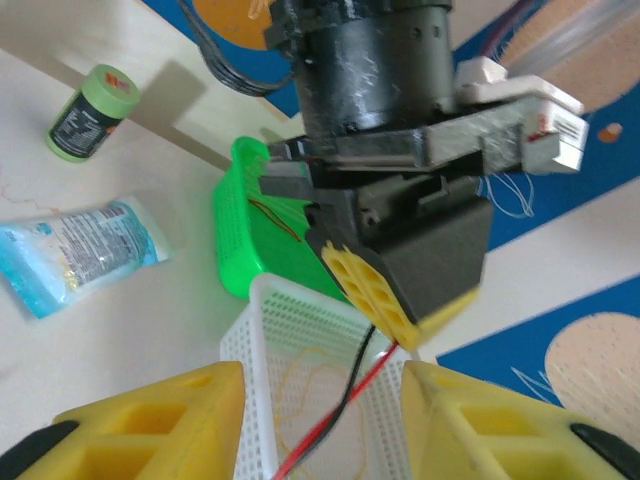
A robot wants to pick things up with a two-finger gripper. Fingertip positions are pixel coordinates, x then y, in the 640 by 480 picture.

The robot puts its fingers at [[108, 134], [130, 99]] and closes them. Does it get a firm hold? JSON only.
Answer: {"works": true}

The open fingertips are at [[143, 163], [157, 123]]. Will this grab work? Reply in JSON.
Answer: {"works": false, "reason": "misses"}

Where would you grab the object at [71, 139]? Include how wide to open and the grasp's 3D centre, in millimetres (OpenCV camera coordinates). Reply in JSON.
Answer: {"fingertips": [[68, 78], [134, 126]], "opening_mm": 73, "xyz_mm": [-228, -145, 413]}

